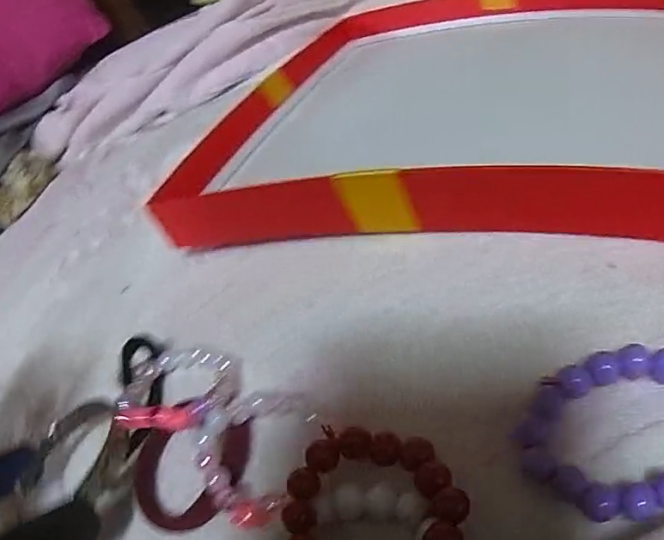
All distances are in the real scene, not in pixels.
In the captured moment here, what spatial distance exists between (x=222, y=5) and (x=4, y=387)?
18.88 inches

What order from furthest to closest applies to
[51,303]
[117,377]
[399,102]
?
[51,303]
[399,102]
[117,377]

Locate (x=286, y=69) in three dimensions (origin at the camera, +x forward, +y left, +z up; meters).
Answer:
(0.365, 0.037, 0.147)

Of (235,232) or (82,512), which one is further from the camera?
(235,232)

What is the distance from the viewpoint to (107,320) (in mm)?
283

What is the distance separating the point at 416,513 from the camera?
12.3cm

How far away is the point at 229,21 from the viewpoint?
573 mm

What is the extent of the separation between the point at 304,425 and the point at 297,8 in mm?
546

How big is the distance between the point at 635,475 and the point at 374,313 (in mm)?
104

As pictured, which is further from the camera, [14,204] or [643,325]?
[14,204]

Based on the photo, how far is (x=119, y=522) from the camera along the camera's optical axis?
17.3 centimetres

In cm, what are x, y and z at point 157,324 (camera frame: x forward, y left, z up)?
(25.0, 8.6, -2.2)

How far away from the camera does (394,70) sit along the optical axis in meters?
0.341

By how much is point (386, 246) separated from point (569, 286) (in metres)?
0.075

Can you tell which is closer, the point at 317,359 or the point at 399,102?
the point at 317,359

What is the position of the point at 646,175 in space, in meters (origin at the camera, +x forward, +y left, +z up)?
(0.145, -0.095, 0.036)

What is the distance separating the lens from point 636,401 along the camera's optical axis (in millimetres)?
122

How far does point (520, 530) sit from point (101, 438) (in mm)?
177

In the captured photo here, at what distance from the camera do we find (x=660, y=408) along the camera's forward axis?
117mm

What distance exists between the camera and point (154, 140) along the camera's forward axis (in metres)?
0.500

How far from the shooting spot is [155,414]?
18.7cm

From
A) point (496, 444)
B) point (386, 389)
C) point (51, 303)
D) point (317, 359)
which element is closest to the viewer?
point (496, 444)

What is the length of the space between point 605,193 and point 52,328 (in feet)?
1.034
